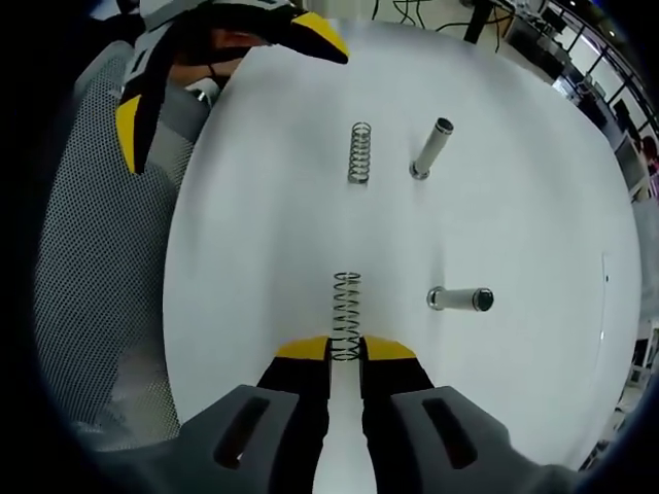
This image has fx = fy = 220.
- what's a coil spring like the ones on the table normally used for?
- it's normally used to store energy and push back when it's squeezed.
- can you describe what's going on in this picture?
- a gripper with yellow-tipped fingers is at one end of a metal spring on a white table, with another spring and two small cylindrical parts nearby, a second gripper at the upper left and a grey mesh chair beside the table.
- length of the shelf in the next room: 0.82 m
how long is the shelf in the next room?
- 0.82 m
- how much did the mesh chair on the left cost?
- i can't tell its price from a photo.
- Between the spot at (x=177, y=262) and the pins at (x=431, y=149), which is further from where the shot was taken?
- the spot at (x=177, y=262)
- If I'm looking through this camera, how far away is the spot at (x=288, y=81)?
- approximately 7.6 inches
